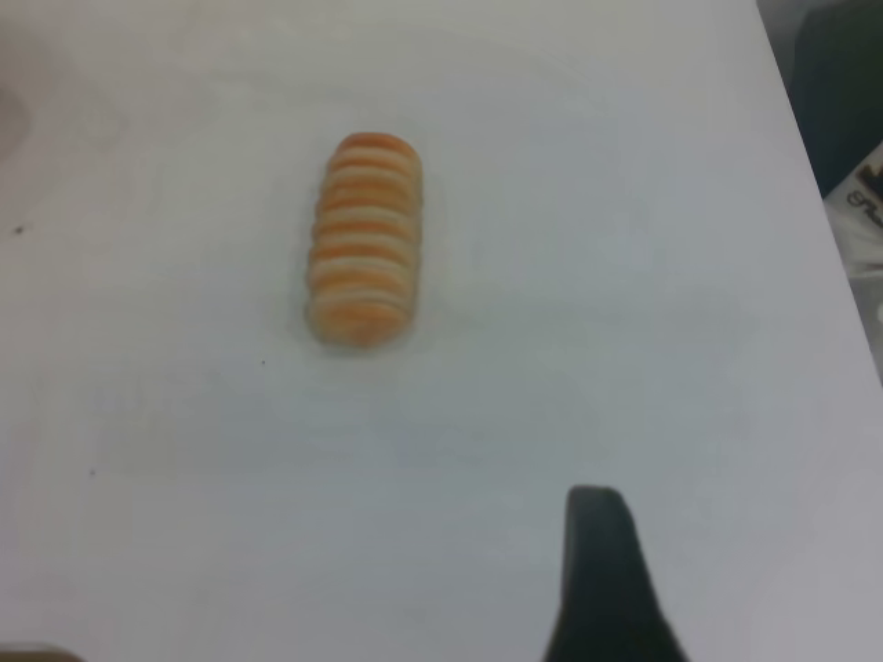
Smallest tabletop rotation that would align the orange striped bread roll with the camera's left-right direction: 89 degrees
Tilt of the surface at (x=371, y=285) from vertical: 82 degrees
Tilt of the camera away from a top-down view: 32 degrees
